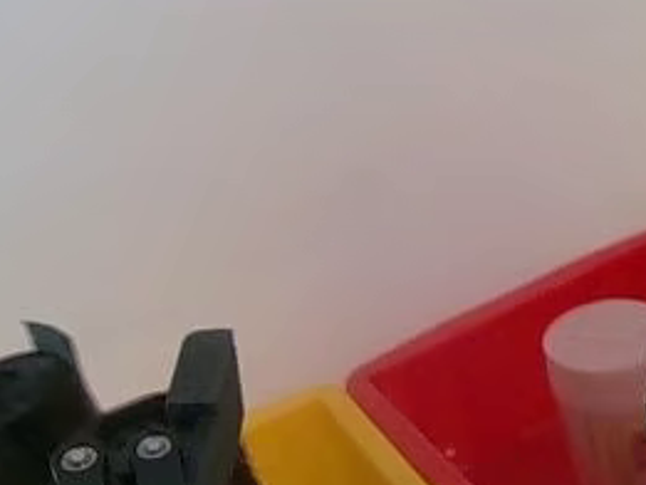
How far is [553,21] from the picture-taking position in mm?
501

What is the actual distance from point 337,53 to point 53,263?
0.16 metres

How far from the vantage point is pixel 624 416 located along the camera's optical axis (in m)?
0.35

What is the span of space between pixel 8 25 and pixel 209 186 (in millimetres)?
103

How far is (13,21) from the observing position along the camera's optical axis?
393 millimetres

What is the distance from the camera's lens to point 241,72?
43.5cm

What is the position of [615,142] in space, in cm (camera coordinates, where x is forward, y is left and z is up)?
(53.4, -16.4, 5.6)

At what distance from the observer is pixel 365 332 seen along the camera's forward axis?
485mm

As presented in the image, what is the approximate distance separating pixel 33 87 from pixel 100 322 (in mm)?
101

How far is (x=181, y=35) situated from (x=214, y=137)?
45 mm

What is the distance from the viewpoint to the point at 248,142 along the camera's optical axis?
44.2 centimetres

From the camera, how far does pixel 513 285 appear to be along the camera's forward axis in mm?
518

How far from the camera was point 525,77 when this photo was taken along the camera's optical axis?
50.1cm

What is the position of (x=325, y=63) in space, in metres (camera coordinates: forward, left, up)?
(0.451, -0.002, 0.082)

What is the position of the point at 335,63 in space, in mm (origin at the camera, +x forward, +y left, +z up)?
(452, -7, 82)

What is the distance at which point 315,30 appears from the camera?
0.45m

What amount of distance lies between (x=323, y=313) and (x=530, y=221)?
0.13 metres

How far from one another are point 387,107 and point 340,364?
127 millimetres
